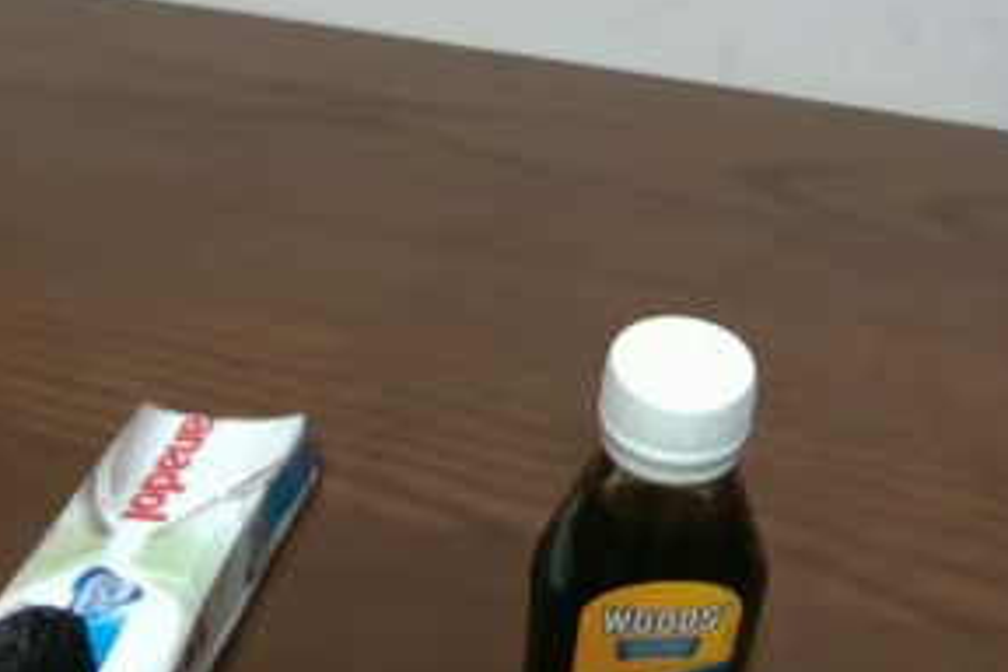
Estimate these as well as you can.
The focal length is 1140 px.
Q1. Which image direction, right or left, takes a centred tool toward the white toothpaste box located at column 166, row 533?
A1. Left

Q2. In an upside-down mirrored copy of this picture, flipped only top to bottom, which half holds the white cap located at column 680, row 362: left or right?
A2. Right

